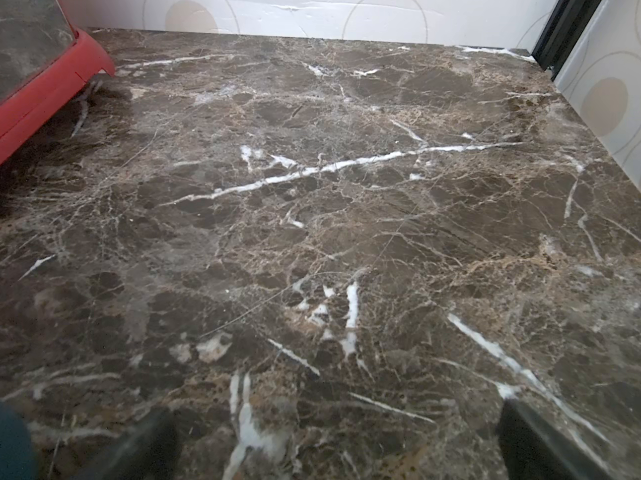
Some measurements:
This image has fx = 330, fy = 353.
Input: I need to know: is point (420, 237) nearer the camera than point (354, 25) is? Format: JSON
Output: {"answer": true}
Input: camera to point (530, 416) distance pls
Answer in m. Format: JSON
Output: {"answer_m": 0.082}
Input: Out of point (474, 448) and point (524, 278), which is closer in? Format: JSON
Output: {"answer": "point (474, 448)"}
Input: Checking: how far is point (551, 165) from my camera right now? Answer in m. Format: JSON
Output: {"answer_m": 0.256}
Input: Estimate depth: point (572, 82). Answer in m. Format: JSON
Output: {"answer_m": 0.380}
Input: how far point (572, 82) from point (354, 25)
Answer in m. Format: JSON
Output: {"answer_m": 0.269}
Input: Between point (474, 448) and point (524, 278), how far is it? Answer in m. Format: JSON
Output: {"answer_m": 0.099}
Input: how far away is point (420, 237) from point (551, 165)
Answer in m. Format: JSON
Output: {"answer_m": 0.140}
